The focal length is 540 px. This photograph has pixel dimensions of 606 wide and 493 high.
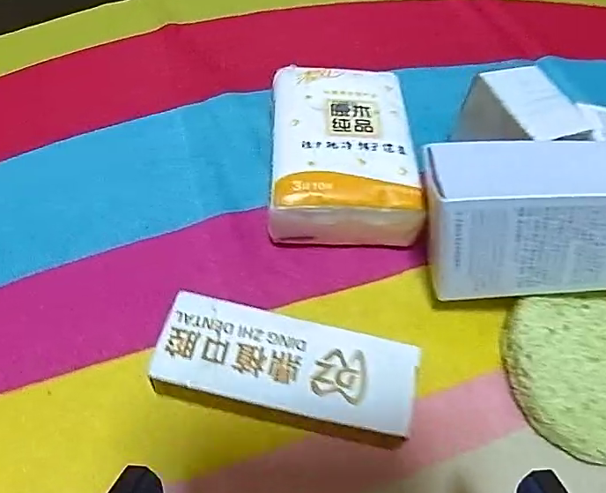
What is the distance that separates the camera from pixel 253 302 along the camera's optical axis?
0.595 feet

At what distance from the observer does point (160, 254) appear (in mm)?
189

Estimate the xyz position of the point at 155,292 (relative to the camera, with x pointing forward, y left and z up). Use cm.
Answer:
(18.1, 5.1, -1.5)

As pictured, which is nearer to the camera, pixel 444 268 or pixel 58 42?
pixel 444 268

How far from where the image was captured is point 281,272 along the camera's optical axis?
0.188m

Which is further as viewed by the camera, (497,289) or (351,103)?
(351,103)

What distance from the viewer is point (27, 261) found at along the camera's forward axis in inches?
7.23

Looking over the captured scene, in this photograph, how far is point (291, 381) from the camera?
15.2 centimetres

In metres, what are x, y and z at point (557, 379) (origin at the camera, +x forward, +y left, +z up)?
(0.158, -0.082, -0.041)

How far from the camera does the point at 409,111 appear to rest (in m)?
0.239

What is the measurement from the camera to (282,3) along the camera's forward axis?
282 mm

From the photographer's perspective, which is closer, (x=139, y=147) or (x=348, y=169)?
(x=348, y=169)

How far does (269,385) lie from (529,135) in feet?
0.405

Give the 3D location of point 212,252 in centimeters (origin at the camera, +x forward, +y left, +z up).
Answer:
(19.1, 3.2, -0.2)

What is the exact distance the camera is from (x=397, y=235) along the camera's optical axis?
0.186 meters

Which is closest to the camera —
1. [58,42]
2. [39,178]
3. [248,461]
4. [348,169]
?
[248,461]

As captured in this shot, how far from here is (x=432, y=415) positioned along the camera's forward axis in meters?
0.165

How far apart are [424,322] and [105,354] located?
0.109m

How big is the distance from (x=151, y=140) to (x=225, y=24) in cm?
8.9

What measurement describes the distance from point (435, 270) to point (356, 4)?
0.617 feet

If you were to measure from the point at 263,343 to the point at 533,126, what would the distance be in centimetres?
12.1

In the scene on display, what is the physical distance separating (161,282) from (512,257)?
116 millimetres

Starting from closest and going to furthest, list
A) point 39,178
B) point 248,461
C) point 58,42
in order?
point 248,461, point 39,178, point 58,42
